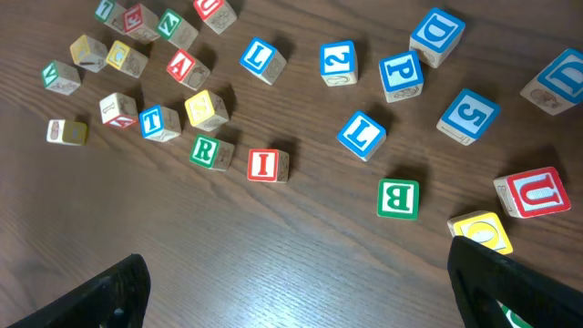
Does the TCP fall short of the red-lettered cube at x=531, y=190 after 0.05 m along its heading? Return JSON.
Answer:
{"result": true}
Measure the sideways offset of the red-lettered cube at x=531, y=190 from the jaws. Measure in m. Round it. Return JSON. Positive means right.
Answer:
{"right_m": 0.17}
